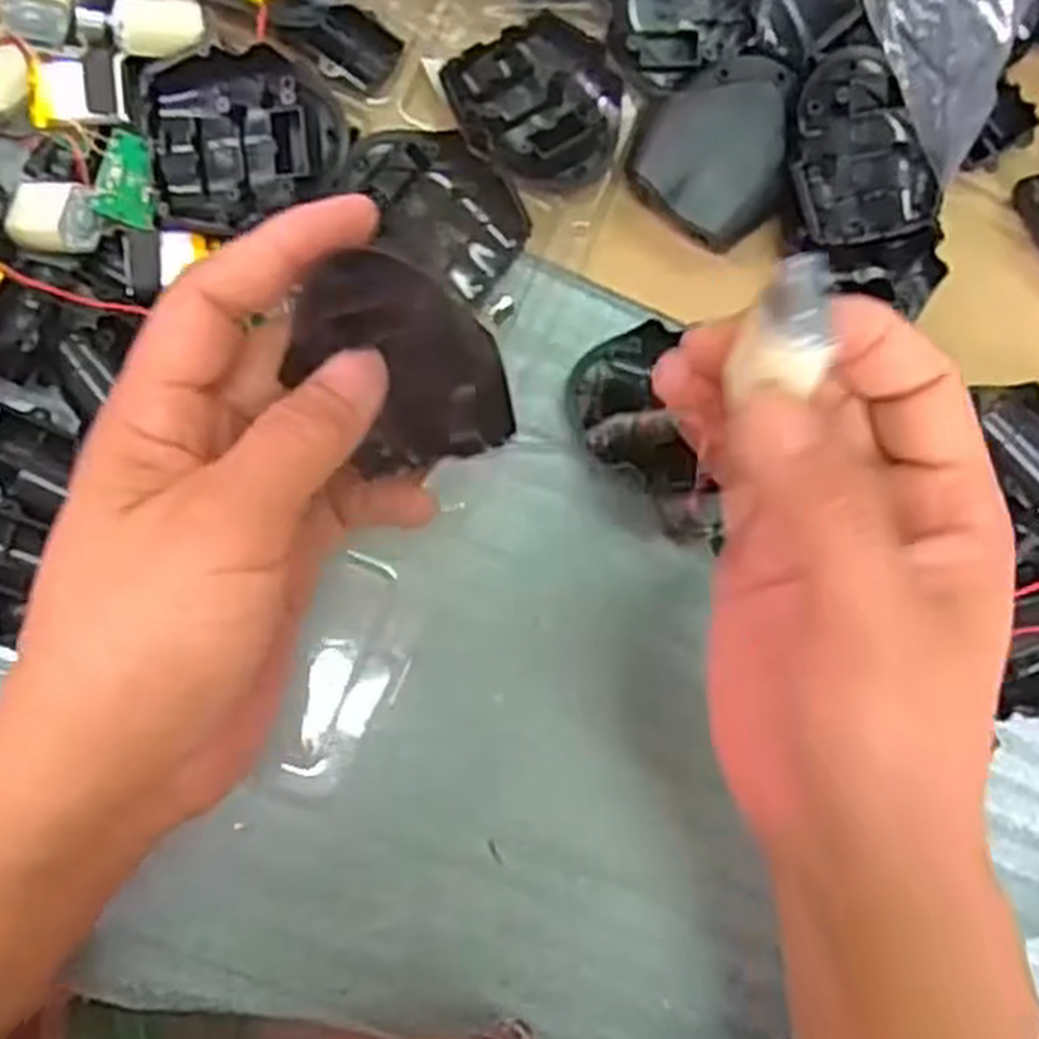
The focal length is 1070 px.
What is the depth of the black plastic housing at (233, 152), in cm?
32.1
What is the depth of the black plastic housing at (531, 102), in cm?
35.4
